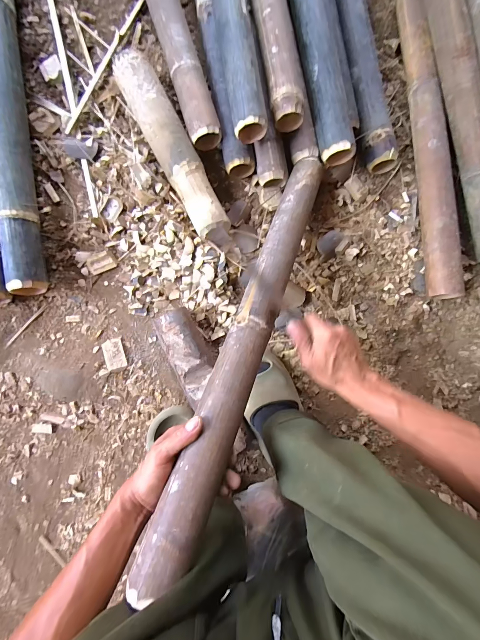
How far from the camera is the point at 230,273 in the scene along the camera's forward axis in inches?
22.08

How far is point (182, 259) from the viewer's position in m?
0.56

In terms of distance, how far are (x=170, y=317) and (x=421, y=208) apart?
20.74 inches

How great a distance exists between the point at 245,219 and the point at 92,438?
50.7 centimetres

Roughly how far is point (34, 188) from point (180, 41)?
14.70 inches

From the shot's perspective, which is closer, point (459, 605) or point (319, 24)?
point (459, 605)

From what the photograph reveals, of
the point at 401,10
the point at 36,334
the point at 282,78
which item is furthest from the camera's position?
the point at 401,10

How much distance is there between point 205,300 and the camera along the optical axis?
1.856 feet

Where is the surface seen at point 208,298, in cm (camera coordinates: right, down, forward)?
(-6.0, -4.1, 56.3)

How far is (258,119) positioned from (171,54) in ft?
0.74

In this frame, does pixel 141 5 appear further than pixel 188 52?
Yes

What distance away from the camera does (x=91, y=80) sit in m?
0.58

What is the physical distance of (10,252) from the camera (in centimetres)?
50.0

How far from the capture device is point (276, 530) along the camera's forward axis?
0.45 meters

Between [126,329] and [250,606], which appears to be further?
[126,329]

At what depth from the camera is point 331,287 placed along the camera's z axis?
58.6cm

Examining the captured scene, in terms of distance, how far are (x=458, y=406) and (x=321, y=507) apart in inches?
19.41

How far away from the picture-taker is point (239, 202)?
22.84 inches

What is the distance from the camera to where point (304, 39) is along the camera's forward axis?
0.53m

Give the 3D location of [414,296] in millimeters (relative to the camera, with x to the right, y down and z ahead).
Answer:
(355, -48, 602)

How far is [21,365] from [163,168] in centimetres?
44.4

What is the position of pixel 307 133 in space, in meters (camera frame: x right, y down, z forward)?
(0.125, -0.343, 0.545)

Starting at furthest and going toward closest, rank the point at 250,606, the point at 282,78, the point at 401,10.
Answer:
1. the point at 401,10
2. the point at 282,78
3. the point at 250,606
